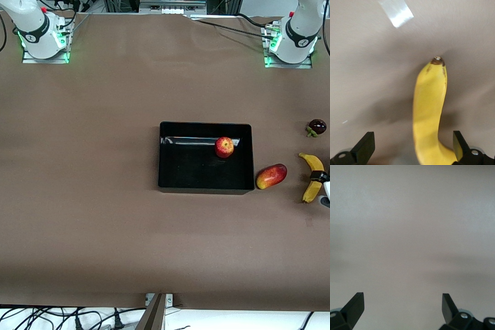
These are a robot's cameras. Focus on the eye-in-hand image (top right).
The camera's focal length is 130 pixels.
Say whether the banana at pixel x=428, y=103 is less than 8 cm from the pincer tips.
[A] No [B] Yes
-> B
